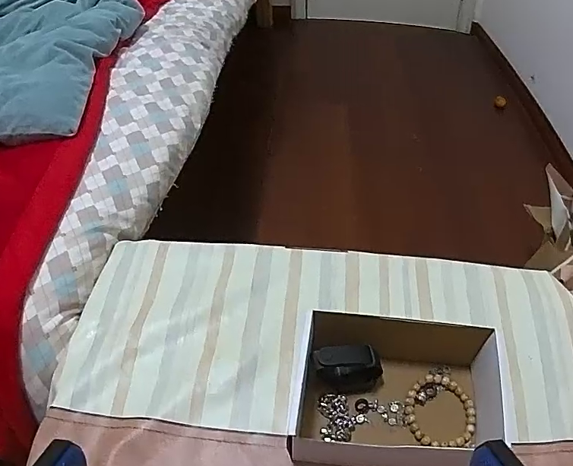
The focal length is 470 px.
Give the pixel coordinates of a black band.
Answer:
[346, 362]

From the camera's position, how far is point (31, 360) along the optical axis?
0.431m

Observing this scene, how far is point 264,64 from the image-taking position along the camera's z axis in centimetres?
180.5

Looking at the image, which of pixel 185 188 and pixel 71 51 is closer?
pixel 71 51

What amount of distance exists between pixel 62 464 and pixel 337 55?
77.99 inches

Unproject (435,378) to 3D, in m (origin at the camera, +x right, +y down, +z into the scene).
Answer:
(0.143, 0.135, 0.412)

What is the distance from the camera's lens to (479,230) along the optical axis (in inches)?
45.95

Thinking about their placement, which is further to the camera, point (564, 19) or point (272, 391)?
point (564, 19)

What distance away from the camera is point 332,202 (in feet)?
4.029

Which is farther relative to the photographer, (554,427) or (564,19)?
(564,19)

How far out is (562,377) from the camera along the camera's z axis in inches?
16.19

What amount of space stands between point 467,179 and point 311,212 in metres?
0.500

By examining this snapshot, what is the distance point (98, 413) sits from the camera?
0.394 metres

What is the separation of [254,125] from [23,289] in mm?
1131

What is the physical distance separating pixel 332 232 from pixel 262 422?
79.4 centimetres

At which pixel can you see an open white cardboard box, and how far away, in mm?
(394, 458), 333 mm

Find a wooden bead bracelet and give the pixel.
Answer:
(441, 415)

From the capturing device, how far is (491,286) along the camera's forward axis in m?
0.496

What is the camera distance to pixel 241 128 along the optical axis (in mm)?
1474

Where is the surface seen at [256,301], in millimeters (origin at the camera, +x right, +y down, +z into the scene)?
(-31, 72, 485)
